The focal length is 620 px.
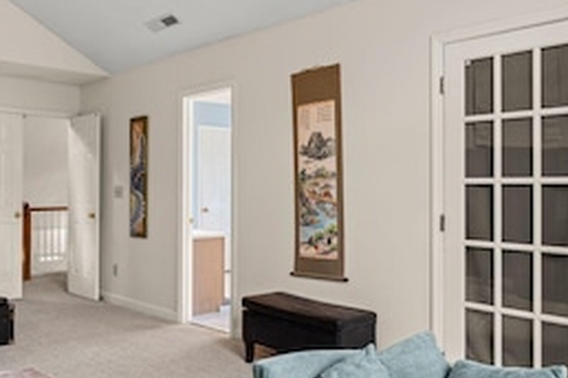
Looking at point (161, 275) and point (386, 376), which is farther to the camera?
point (161, 275)

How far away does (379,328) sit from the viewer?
160 inches

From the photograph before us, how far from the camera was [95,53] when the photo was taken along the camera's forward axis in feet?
19.0

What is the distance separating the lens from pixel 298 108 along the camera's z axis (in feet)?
14.8

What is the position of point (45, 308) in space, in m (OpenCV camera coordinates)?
(-2.34, 1.18, 5.68)

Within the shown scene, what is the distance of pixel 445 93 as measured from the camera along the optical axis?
12.6ft

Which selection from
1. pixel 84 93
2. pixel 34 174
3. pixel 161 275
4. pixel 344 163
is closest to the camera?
pixel 344 163

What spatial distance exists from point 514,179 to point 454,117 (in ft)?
1.56

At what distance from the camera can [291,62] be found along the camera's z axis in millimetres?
4558

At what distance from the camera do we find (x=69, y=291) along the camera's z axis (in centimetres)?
662

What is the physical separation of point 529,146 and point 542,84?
32cm

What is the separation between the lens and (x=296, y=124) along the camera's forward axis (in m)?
4.53

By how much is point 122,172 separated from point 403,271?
10.6ft

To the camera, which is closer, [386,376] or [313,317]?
[386,376]

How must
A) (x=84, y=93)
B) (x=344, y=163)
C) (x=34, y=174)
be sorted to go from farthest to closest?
(x=34, y=174)
(x=84, y=93)
(x=344, y=163)

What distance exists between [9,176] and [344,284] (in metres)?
3.86

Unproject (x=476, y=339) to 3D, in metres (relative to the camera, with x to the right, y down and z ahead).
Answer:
(1.04, 0.85, 3.77)

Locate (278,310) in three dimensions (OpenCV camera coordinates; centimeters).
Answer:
(-7, 79, 405)

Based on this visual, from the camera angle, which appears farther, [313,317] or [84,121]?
[84,121]

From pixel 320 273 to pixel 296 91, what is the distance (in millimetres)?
1308

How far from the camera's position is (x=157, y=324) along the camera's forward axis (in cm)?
527

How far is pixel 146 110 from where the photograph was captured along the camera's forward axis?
574cm

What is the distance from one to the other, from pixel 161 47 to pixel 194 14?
2.38ft
